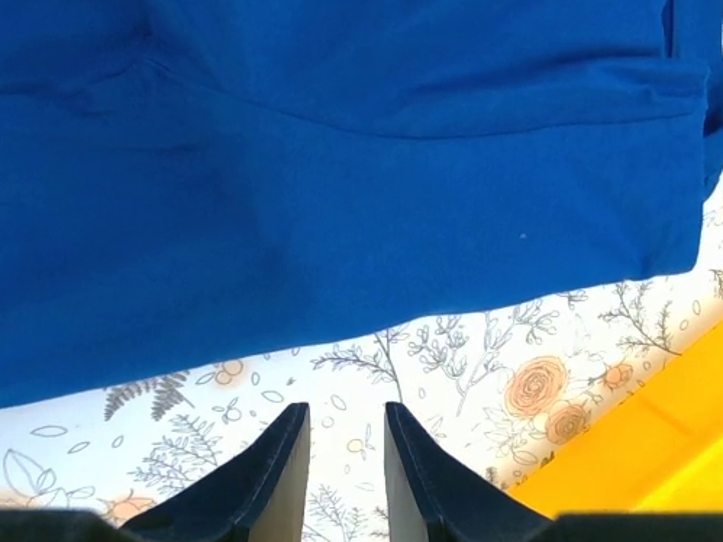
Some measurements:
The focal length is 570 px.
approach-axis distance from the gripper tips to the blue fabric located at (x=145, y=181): 0.077 m
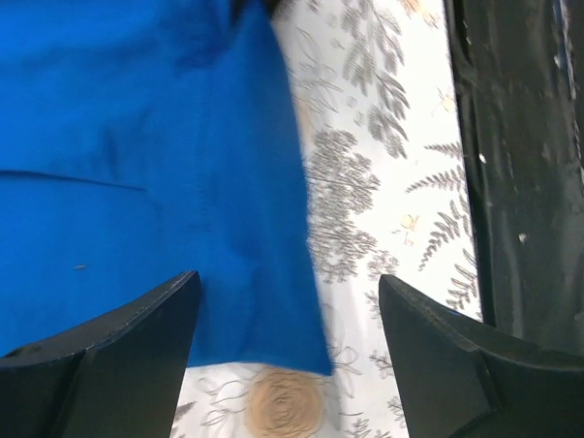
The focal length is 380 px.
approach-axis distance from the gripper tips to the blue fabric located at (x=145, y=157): 0.065 m
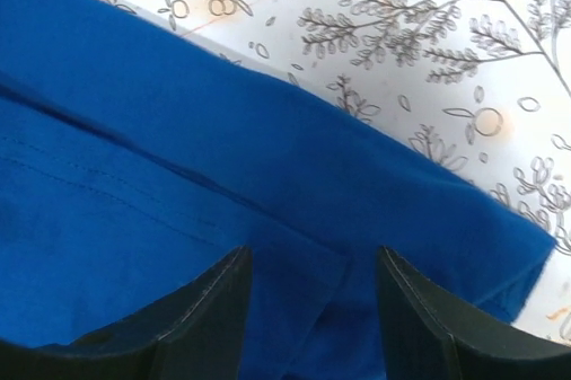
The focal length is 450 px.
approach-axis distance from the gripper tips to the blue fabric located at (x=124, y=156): 0.027 m
